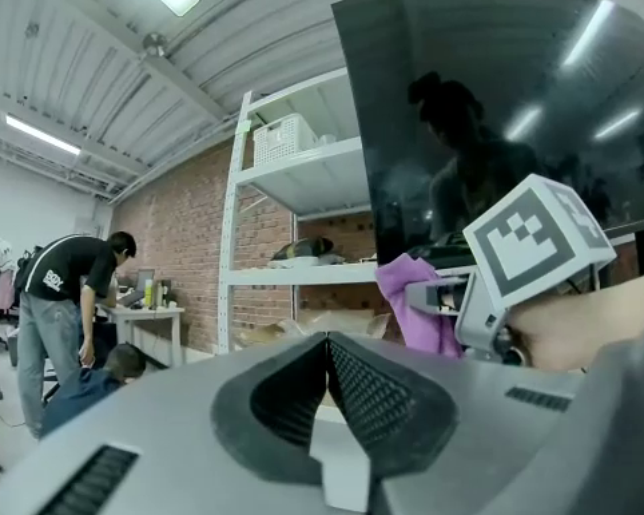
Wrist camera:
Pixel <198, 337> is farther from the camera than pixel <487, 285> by 1.56 m.
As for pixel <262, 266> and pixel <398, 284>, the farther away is pixel <262, 266>.
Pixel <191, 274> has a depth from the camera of 1.80 m.
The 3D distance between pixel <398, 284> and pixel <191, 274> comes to 2.08 m.
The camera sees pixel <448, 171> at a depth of 0.22 m.
